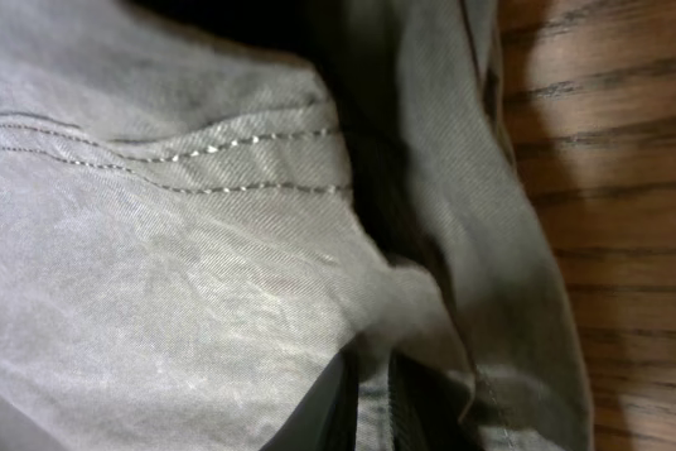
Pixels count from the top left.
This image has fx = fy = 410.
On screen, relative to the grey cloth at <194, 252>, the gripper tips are lower.
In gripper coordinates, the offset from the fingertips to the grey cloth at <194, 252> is 4.6 cm left, 2.1 cm up and 2.1 cm forward.
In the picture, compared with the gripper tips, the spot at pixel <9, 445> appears lower.
